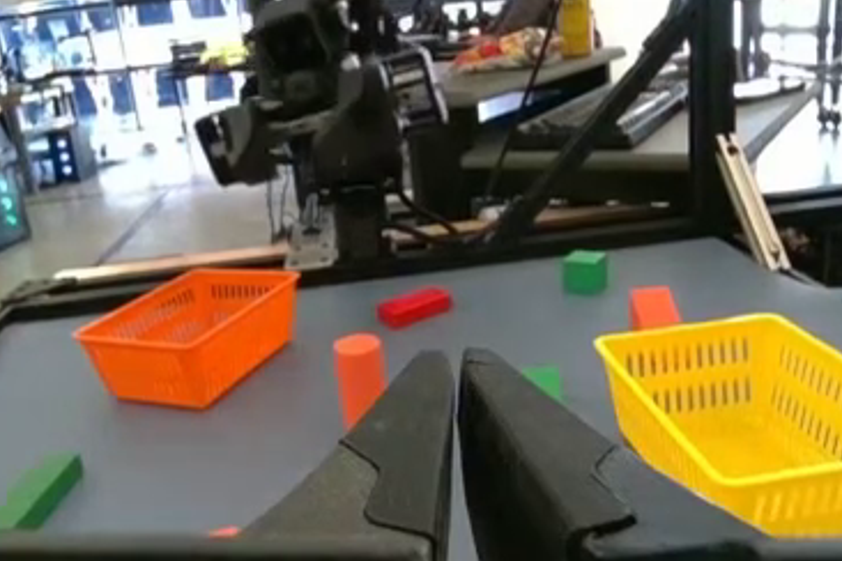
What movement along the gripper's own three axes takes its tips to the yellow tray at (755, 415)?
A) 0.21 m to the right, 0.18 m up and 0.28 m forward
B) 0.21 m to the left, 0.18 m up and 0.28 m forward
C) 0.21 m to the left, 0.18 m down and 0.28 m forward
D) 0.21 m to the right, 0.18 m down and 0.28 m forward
D
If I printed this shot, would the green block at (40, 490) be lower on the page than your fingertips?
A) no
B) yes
B
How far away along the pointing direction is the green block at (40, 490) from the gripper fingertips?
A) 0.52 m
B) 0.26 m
B
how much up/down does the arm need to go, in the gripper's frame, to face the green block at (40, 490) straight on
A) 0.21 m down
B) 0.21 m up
A
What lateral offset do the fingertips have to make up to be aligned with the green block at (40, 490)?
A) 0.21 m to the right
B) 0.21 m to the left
B
